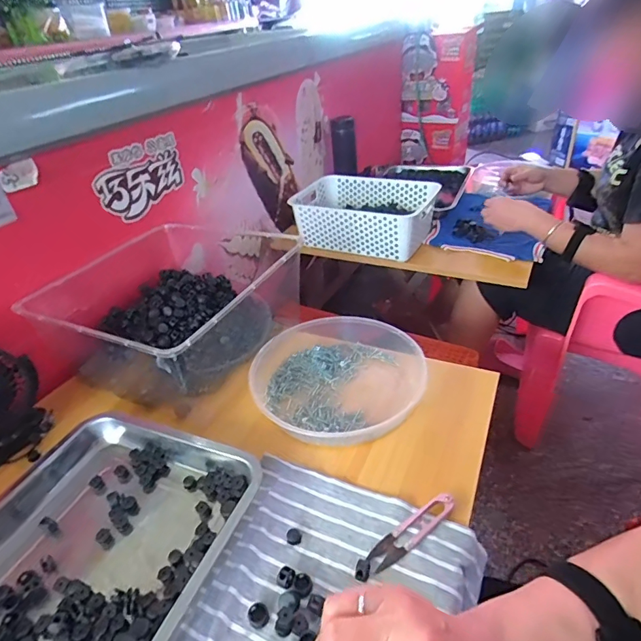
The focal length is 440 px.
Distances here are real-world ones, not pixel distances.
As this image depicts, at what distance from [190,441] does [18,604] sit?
200 millimetres

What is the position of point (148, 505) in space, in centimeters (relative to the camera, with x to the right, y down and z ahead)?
(-18.8, 20.1, 48.2)

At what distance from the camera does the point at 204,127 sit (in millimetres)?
802

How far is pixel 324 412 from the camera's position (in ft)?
1.825

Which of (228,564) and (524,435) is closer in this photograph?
(228,564)

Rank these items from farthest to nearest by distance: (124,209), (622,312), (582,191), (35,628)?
1. (582,191)
2. (622,312)
3. (124,209)
4. (35,628)

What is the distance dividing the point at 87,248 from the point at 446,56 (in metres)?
1.415

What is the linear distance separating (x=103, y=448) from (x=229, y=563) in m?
0.228

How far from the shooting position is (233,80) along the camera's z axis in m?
1.209

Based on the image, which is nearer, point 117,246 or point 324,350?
point 324,350

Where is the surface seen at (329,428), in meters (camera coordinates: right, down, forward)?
(0.011, 0.131, 0.534)

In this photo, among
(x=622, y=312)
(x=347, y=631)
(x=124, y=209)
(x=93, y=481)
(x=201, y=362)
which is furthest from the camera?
(x=622, y=312)

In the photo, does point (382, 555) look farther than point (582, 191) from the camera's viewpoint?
No

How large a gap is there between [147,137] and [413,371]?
1.849 feet

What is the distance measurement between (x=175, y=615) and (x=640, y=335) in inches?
36.52

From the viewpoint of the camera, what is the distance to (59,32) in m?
1.950

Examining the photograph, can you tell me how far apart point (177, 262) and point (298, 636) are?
628mm

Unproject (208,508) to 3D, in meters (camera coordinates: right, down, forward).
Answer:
(-0.117, 0.196, 0.460)

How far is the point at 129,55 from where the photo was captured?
26.36 inches

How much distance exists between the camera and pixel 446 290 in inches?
51.50

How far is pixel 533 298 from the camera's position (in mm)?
948

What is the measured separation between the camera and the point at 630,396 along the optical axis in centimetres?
122.7

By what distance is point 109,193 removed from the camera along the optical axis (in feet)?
2.225
